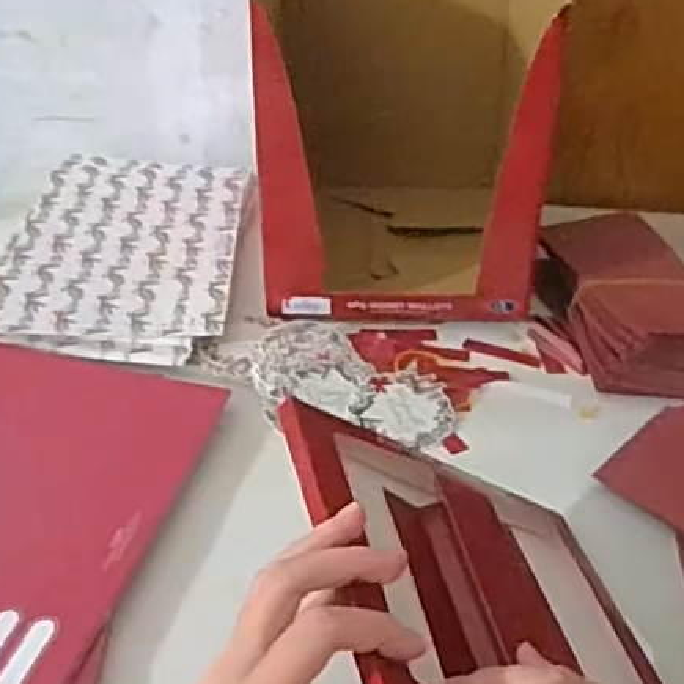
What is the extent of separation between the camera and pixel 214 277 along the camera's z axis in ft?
2.242

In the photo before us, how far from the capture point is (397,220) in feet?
2.698

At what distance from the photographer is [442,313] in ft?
2.266

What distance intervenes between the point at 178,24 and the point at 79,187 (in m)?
0.176

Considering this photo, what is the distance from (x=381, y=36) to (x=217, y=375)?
0.348 m

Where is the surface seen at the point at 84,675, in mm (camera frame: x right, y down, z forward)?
(-124, 161, 434)

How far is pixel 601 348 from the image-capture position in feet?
2.060

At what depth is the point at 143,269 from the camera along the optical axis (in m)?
0.694

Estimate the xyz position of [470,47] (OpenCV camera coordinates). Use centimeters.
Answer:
(11.4, -25.9, 76.0)

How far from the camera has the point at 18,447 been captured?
1.771 feet

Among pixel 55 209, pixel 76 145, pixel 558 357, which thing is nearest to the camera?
pixel 558 357

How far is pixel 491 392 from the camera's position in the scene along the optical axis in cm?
61.4

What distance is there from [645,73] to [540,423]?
417 mm

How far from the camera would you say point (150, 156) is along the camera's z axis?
2.816 ft

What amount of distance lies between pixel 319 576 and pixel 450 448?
10.56 inches

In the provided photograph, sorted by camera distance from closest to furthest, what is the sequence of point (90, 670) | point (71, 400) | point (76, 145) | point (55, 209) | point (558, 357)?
point (90, 670), point (71, 400), point (558, 357), point (55, 209), point (76, 145)

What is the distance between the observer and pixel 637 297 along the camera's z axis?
2.113 feet

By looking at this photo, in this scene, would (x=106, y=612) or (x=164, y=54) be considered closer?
(x=106, y=612)

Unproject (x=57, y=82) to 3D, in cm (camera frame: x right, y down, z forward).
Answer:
(-27.3, -25.0, 84.5)

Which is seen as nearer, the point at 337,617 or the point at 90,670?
the point at 337,617

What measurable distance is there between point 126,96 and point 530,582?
2.009 feet

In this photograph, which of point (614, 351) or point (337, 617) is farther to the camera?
point (614, 351)

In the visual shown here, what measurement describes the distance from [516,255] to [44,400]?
1.126ft
